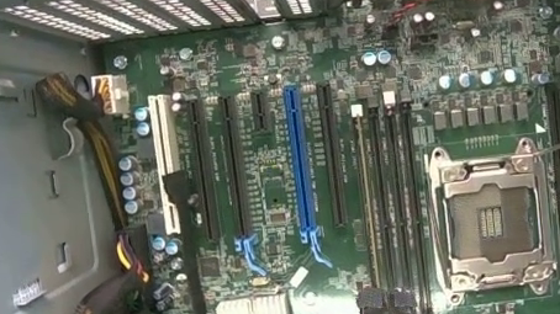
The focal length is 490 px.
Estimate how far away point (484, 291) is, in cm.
31.8
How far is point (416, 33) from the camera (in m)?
0.308
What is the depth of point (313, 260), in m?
0.315
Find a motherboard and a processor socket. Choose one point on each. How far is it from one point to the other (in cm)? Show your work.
Motherboard: pixel (433, 153), depth: about 31.2 cm
Processor socket: pixel (494, 244), depth: about 31.3 cm
Offset in the image plane: about 7.1 cm
Depth offset = 31.3 - 31.2 = 0.1 cm
Straight-line distance = sqrt(offset in the image plane^2 + depth offset^2) = sqrt(7.1^2 + 0.1^2) = 7.1 cm
